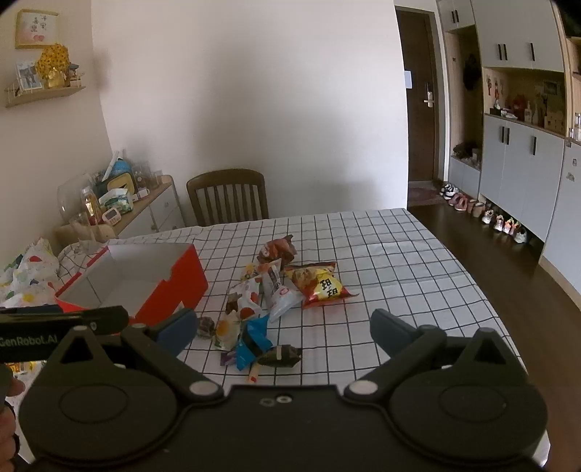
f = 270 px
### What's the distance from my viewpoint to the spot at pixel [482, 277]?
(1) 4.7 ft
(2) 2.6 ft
1

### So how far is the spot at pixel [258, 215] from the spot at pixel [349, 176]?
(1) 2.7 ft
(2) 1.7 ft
2

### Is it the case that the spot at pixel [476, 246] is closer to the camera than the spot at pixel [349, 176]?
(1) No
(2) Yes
1

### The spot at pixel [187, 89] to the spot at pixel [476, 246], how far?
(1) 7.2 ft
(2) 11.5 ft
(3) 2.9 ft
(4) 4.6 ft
1

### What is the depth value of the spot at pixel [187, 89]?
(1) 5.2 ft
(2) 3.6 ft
2

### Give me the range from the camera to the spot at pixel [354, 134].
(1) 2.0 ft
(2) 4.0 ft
2

